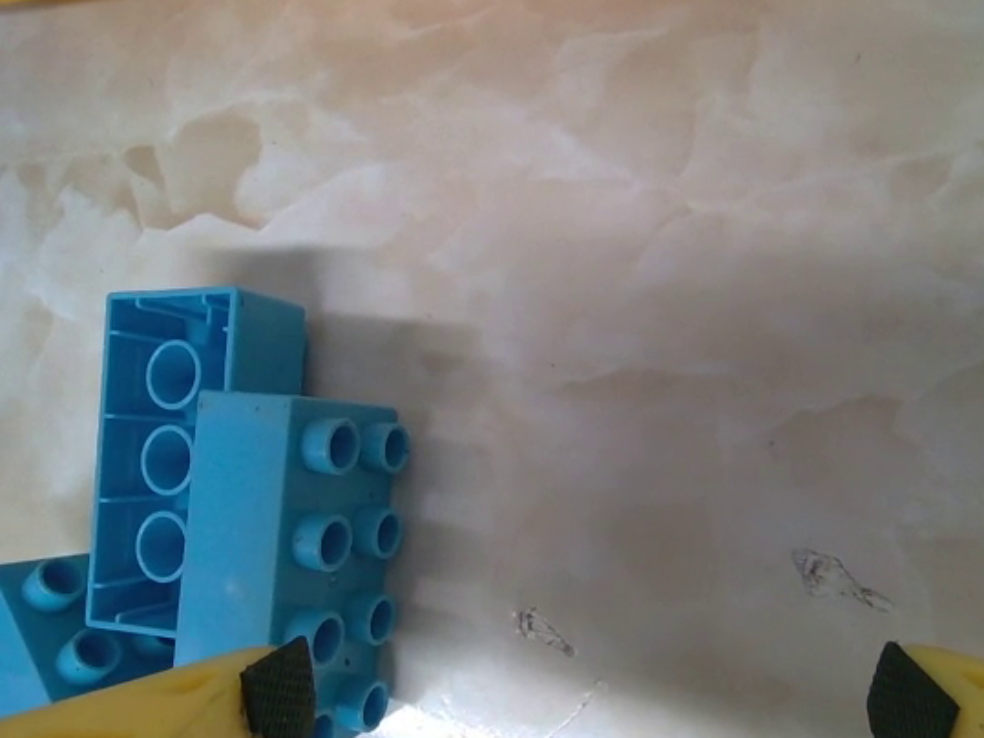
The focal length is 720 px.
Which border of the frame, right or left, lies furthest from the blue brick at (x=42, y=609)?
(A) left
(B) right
(B)
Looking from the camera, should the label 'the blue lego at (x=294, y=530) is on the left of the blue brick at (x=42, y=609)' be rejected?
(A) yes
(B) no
(A)
